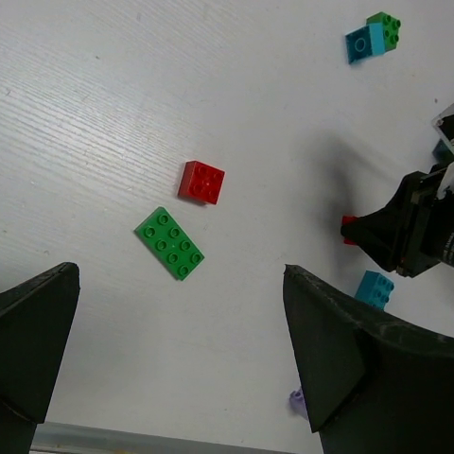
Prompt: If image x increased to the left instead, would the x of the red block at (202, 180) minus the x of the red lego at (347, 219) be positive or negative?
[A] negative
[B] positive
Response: [B]

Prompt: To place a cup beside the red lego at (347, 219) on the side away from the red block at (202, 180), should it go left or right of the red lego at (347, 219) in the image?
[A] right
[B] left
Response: [A]

